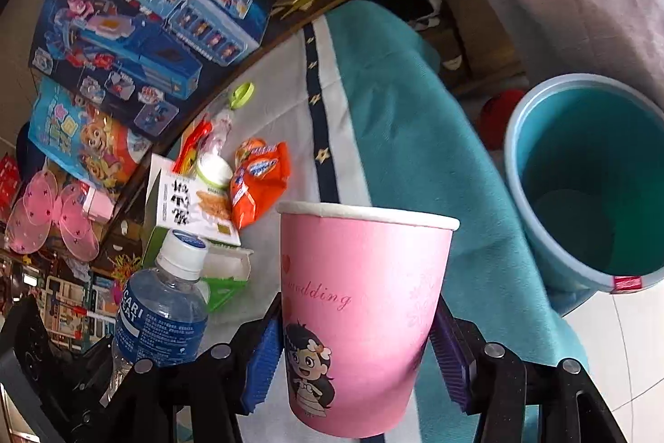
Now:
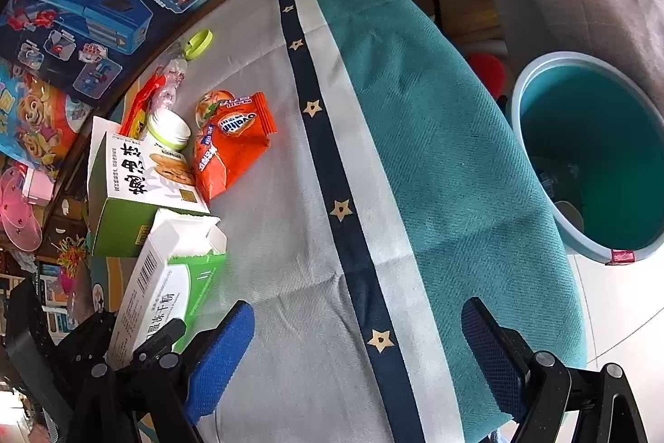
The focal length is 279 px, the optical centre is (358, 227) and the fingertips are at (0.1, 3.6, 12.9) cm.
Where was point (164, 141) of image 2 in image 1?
[208, 181]
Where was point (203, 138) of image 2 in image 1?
[236, 179]
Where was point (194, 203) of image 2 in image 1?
[228, 236]
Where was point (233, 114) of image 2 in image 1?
[260, 160]
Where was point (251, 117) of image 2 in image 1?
[273, 163]
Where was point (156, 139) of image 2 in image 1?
[202, 179]
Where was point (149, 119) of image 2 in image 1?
[197, 162]
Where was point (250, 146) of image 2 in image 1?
[272, 187]
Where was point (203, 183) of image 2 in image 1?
[235, 218]
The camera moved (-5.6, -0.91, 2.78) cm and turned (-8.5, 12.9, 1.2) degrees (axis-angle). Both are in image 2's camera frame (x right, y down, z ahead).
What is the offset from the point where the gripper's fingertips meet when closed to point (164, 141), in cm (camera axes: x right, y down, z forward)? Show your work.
Match in image 1: (208, 181)
Lens distortion: too large to triangulate
Estimated depth ~ 21.7 cm
Right of the camera ~ -19.2 cm
Down from the camera ~ -8.5 cm
Offset = (right, down, depth) - fingertips = (-19.2, -8.5, 21.7) - (0.1, 3.6, 12.9) = (-19.3, -12.1, 8.8) cm
Between the fingers? no
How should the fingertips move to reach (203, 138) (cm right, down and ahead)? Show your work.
Match in image 1: (236, 179)
Lens distortion: too large to triangulate
Estimated depth ~ 19.7 cm
Right of the camera ~ -12.9 cm
Down from the camera ~ -7.4 cm
Offset = (right, down, depth) - fingertips = (-12.9, -7.4, 19.7) - (0.1, 3.6, 12.9) = (-13.0, -11.0, 6.8) cm
Between the fingers? no
